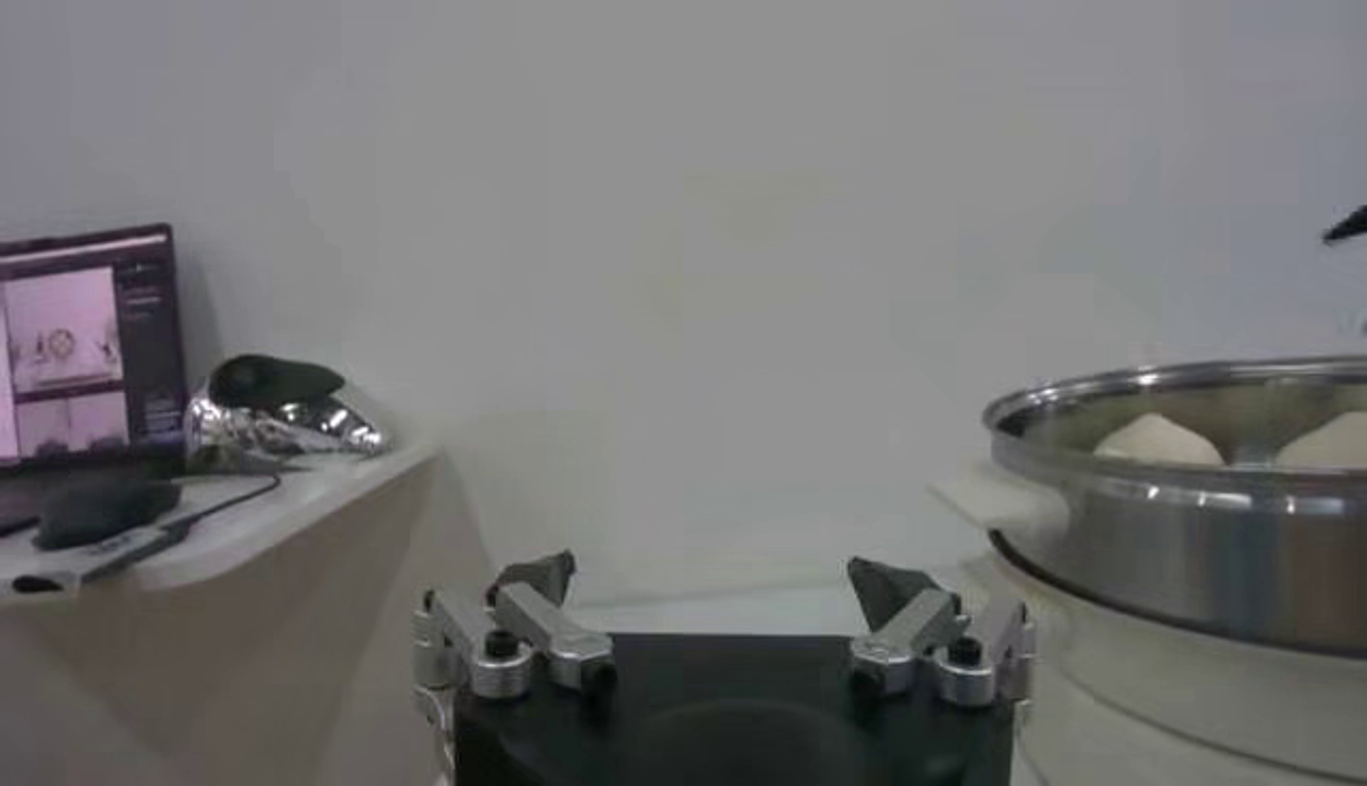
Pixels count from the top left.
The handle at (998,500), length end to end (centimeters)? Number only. 6.7
